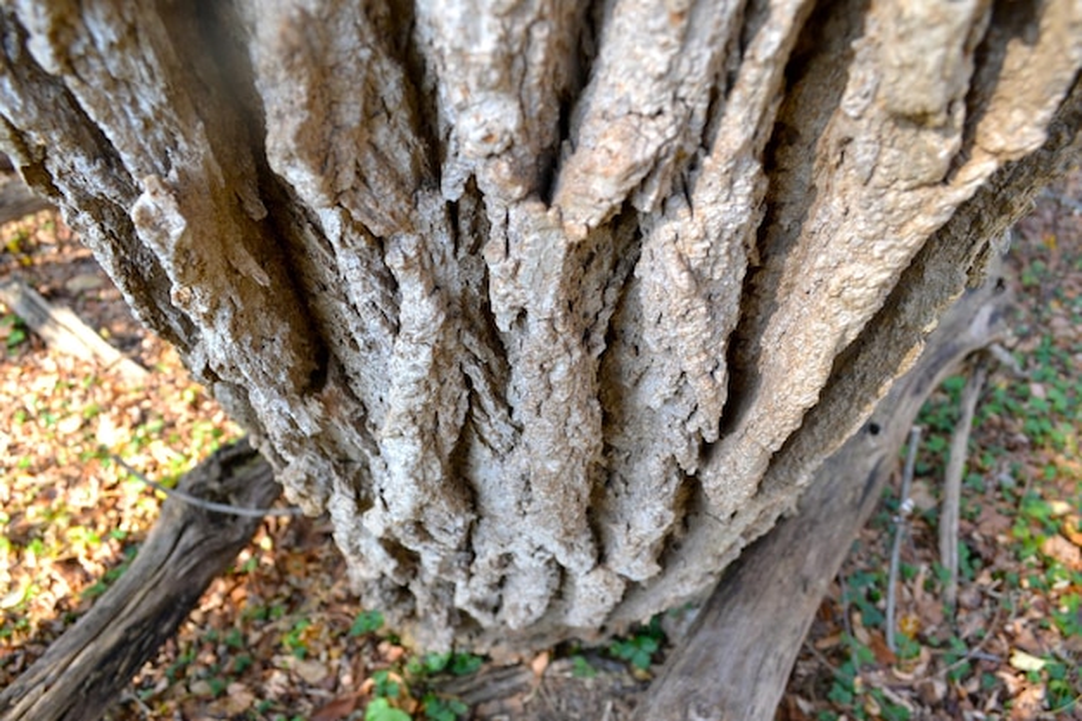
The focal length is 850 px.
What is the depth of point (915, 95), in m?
0.555
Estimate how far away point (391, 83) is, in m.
0.612
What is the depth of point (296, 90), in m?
0.585
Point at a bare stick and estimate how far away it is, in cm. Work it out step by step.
Pixel: (956, 481)
Edges: (948, 604), (977, 362)
Span in the image = sqrt((977 - 948)^2 + (604 - 362)^2) = 244 px
Real span: about 42.0 cm
Depth = focal length * real span / span in the image = 850 * 42.0 / 244 = 146.3 cm
